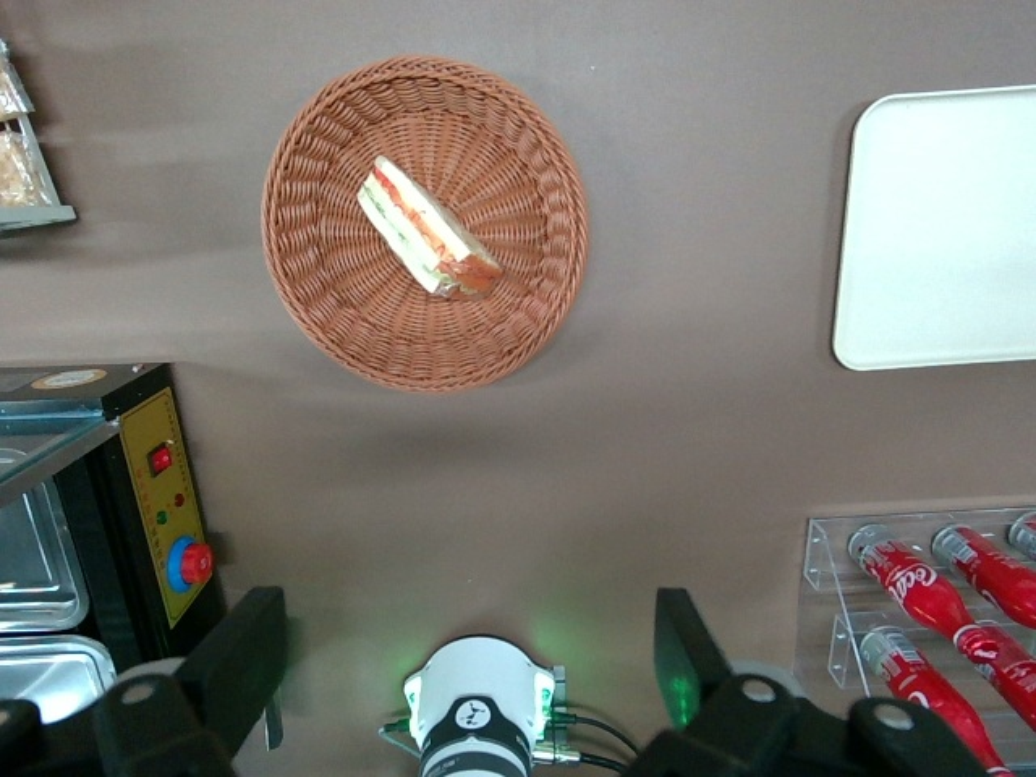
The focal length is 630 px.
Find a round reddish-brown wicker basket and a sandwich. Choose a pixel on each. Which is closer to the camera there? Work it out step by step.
Round reddish-brown wicker basket: pixel (324, 306), depth: about 61.0 cm
Sandwich: pixel (426, 229), depth: about 51.8 cm
Compare the depths: 51.8 < 61.0
Closer to the camera: sandwich
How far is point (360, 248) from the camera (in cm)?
60.9
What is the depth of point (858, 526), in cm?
73.0
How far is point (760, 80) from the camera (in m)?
0.577
